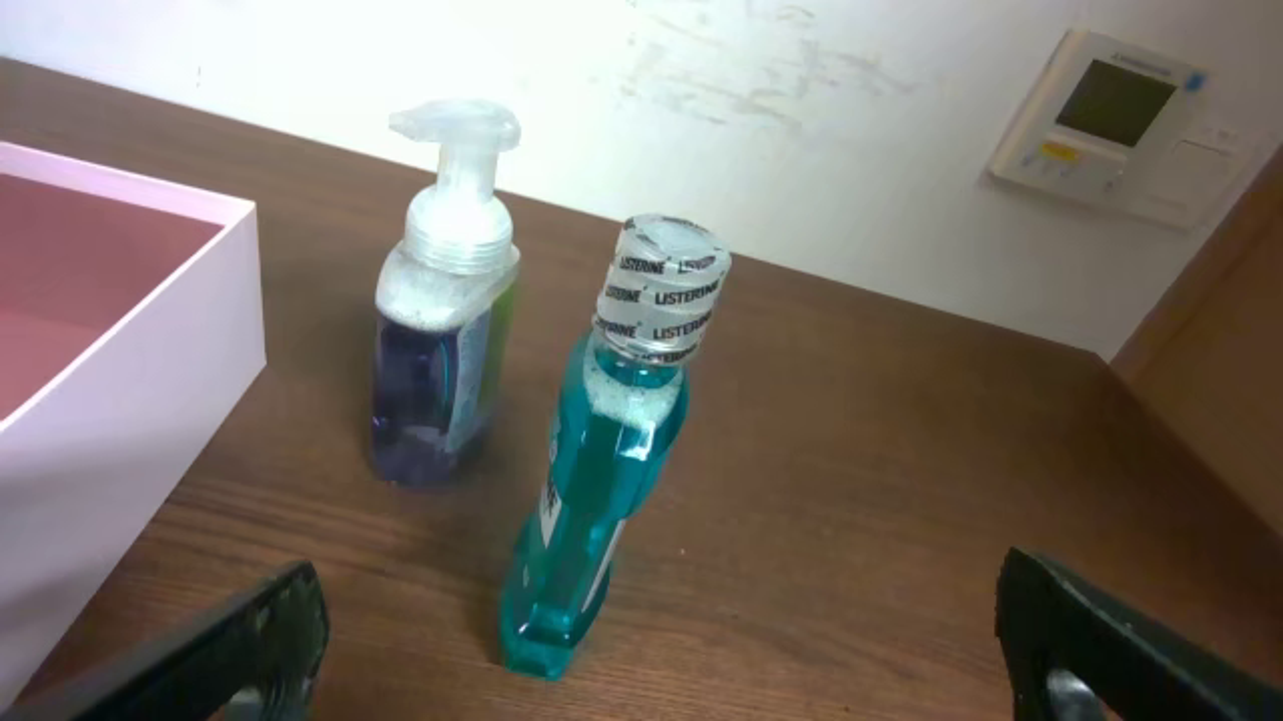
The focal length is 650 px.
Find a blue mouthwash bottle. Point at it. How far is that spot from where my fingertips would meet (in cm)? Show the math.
Where the fingertips would meet: pixel (634, 596), depth ≈ 9.5 cm
Blue mouthwash bottle: pixel (622, 409), depth ≈ 18.4 cm
Forward = object depth - fingertip depth = 18.4 - 9.5 = 8.9 cm
Right of the fingertips ≈ -0.4 cm
Down from the fingertips ≈ -2.0 cm
Straight-line distance = √(forward² + right² + down²) = √(8.9² + (-0.4)² + (-2.0)²) = 9.1 cm
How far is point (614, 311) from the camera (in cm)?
18.3
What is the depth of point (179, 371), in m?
0.251
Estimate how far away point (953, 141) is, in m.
0.573
